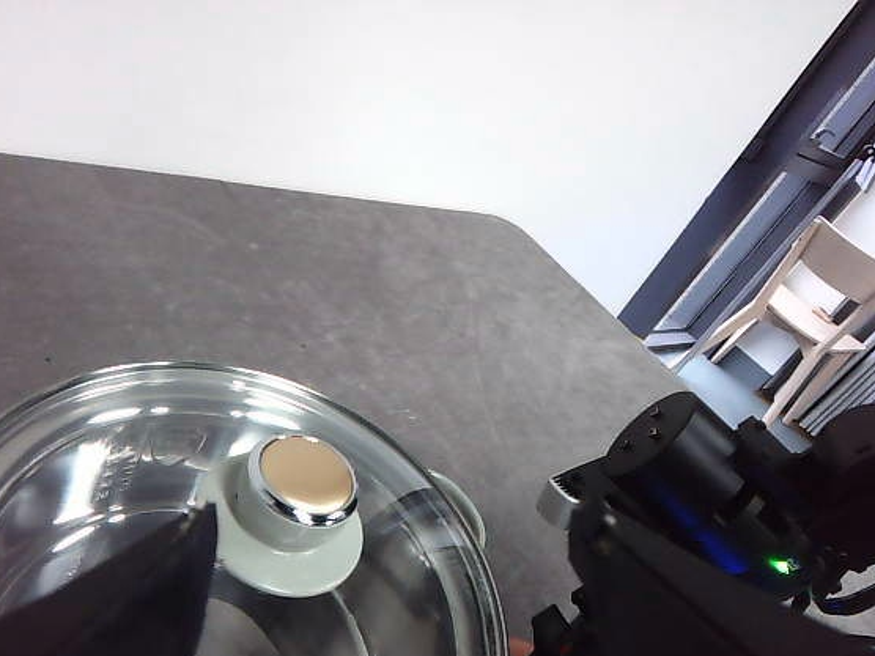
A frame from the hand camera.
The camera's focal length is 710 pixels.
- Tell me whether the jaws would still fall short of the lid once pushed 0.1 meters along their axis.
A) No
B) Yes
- B)
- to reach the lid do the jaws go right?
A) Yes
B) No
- B)
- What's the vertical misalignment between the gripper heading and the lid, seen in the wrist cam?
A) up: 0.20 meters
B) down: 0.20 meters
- B)
